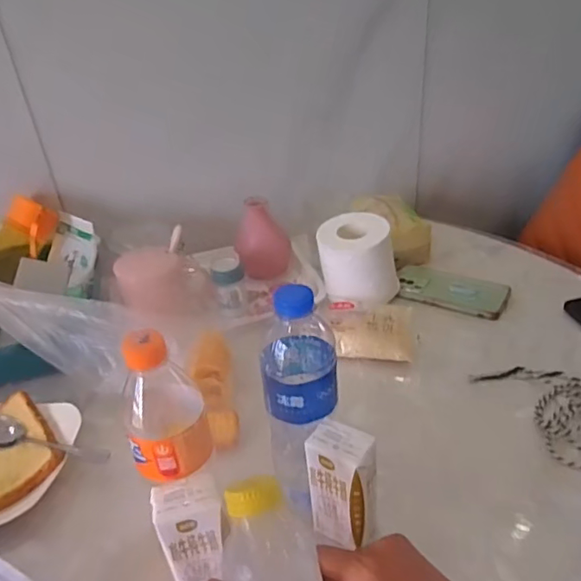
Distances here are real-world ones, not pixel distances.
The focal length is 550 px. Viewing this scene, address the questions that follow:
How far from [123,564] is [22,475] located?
5.48 inches

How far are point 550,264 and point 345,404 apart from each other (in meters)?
0.39

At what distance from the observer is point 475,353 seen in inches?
26.04

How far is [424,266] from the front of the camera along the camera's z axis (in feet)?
2.68

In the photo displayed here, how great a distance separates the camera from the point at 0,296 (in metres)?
0.62

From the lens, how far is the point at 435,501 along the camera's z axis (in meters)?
0.51

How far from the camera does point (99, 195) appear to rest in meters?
0.82

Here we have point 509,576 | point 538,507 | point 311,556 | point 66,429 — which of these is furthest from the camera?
point 66,429

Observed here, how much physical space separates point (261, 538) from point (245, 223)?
1.714ft

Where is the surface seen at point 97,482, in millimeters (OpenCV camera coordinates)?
(-187, 186, 531)

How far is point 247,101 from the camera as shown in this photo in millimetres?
805

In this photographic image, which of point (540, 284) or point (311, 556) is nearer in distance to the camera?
point (311, 556)

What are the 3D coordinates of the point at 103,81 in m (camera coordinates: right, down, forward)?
(-0.251, -0.279, 0.769)

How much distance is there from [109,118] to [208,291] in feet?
0.90

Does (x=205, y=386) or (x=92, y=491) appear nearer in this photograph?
(x=92, y=491)

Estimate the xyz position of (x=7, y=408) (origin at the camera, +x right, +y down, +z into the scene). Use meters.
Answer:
(-0.303, 0.127, 0.597)

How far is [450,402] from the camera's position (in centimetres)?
60.5

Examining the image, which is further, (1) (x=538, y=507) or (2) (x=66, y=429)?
(2) (x=66, y=429)

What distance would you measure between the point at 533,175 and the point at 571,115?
0.12m

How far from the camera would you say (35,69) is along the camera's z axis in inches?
28.89

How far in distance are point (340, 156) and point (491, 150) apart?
0.30m

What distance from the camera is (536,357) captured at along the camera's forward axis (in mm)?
638

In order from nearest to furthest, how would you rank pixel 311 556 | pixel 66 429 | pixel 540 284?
pixel 311 556, pixel 66 429, pixel 540 284
